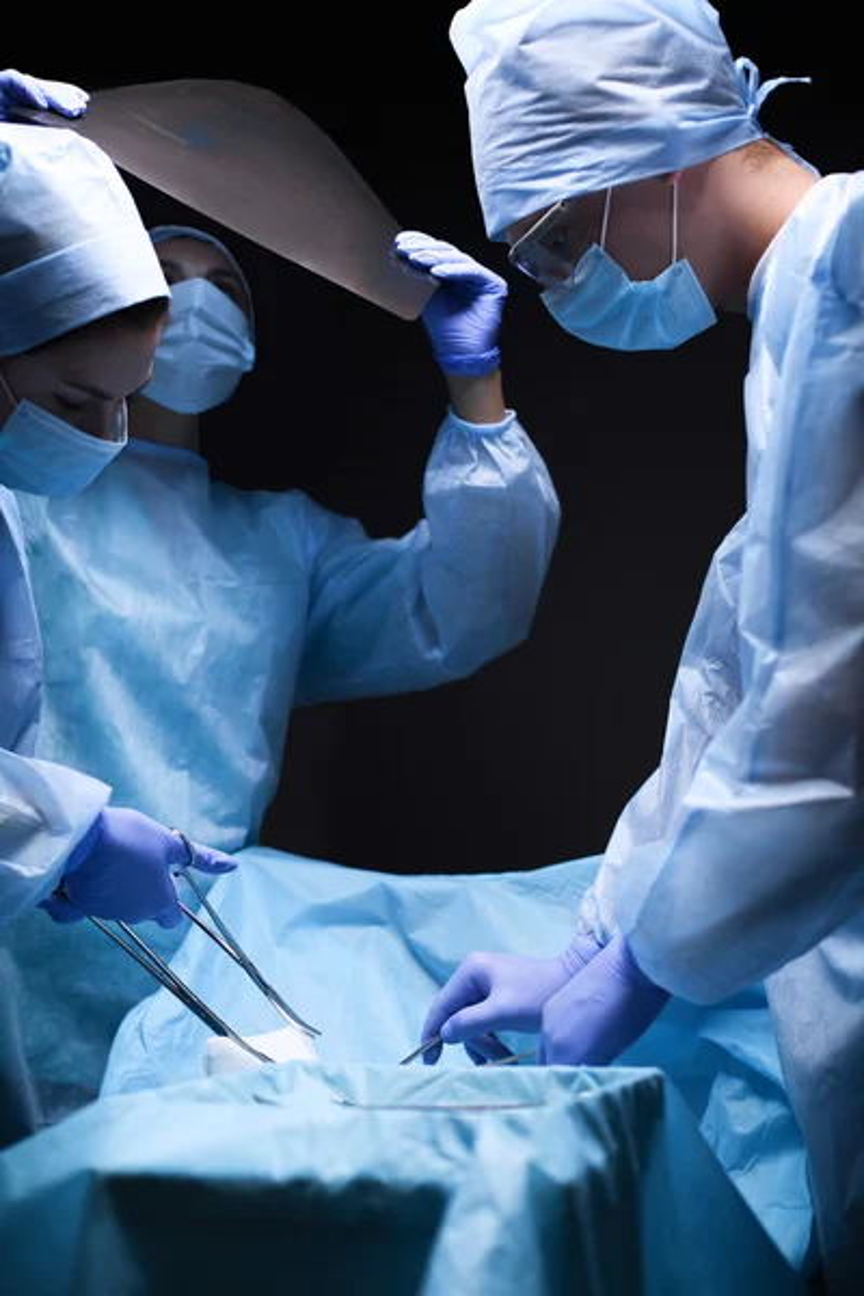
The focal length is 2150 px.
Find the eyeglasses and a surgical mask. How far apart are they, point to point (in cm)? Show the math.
Eyeglasses: at (545, 247), depth ≈ 155.1 cm
Surgical mask: at (631, 301), depth ≈ 154.6 cm
Offset across the image ≈ 7.4 cm
Depth offset = 155.1 − 154.6 = 0.5 cm
Total distance = √(offset across the image² + depth offset²) = √(7.4² + 0.5²) = 7.4 cm
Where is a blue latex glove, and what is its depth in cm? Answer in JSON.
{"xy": [128, 871], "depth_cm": 158.8}
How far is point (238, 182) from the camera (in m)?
1.828
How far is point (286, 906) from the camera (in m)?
1.849
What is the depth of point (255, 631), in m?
2.026
